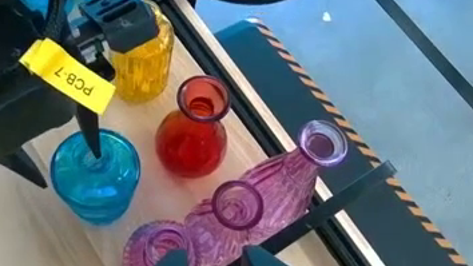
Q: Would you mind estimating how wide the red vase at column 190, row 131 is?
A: Just about 2.3 inches.
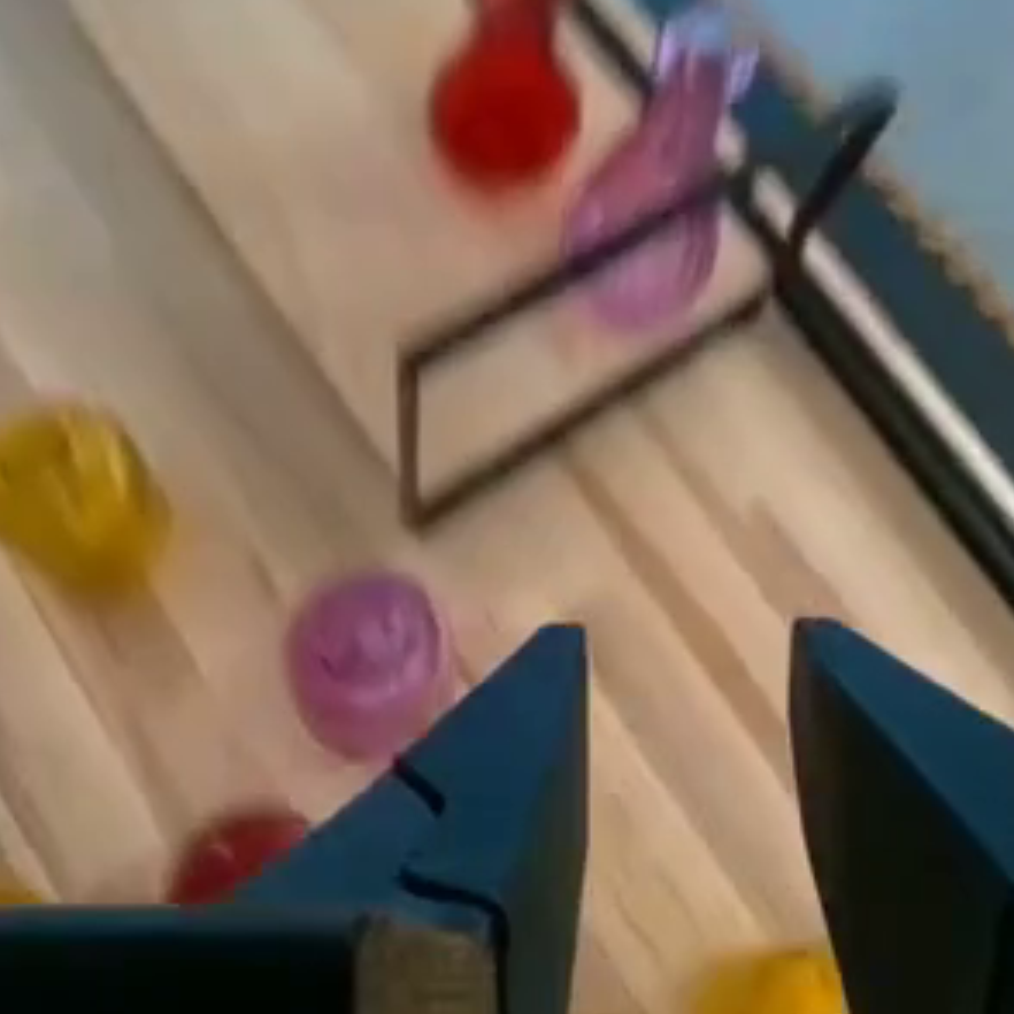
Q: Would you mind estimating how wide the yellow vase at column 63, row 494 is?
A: Just about 2.3 inches.
